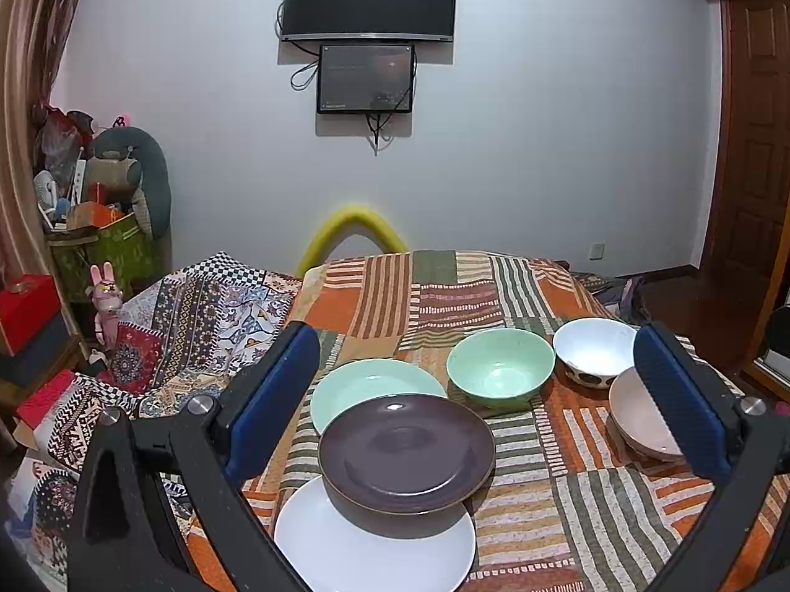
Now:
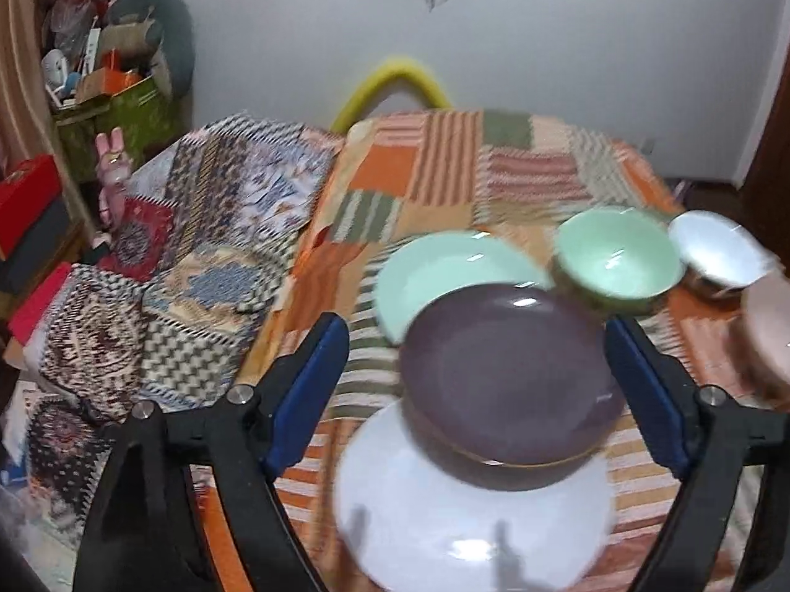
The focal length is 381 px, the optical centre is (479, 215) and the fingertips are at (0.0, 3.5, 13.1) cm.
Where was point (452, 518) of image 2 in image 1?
[355, 553]
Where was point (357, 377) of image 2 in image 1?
[297, 461]
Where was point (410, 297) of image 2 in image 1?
[336, 408]
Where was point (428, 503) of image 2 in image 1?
[338, 543]
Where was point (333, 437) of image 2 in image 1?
[279, 501]
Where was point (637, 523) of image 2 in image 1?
[499, 565]
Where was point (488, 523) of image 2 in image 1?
[381, 558]
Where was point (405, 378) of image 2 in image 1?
[322, 457]
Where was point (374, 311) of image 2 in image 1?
[310, 418]
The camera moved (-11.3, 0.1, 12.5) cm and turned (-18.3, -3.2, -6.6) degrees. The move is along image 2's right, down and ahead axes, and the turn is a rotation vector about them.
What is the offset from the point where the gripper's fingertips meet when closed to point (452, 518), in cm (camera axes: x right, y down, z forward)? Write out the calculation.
In image 1: (355, 553)
Lens distortion: too large to triangulate
Depth by eye ≈ 20.4 cm
Right of the camera ≈ -1.8 cm
Down from the camera ≈ 21.3 cm
From the fingertips = (right, down, depth) - fingertips = (-1.8, 21.3, 20.4) - (0.0, 3.5, 13.1) = (-1.8, 17.8, 7.3) cm
Is that point where the fingertips would close? no
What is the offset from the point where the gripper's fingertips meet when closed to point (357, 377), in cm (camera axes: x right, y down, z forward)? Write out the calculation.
In image 1: (297, 461)
Lens distortion: too large to triangulate
Depth by eye ≈ 30.3 cm
Right of the camera ≈ -10.8 cm
Down from the camera ≈ 14.3 cm
From the fingertips = (right, down, depth) - fingertips = (-10.8, 14.3, 30.3) - (0.0, 3.5, 13.1) = (-10.8, 10.8, 17.2) cm
Is that point where the fingertips would close? no
